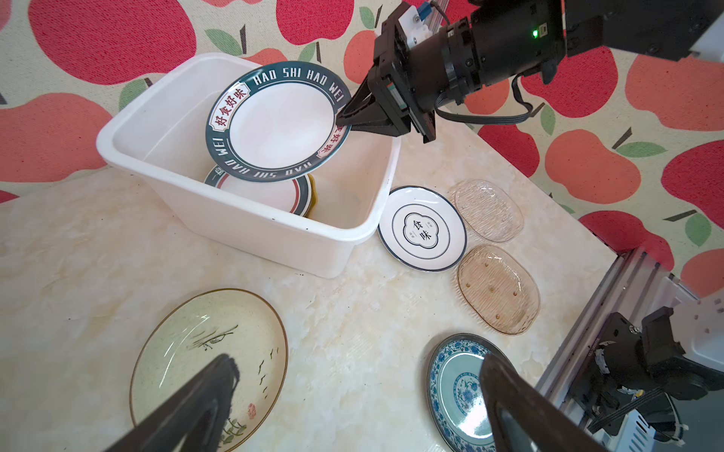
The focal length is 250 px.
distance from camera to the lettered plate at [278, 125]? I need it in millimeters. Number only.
321
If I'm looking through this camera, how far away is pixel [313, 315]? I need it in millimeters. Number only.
394
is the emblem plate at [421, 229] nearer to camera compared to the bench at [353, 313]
No
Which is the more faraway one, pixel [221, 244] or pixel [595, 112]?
pixel [595, 112]
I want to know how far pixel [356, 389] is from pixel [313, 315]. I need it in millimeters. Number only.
113
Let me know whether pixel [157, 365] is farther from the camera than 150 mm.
Yes
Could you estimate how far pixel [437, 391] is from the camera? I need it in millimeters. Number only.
364
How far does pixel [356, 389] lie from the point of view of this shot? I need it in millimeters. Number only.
354
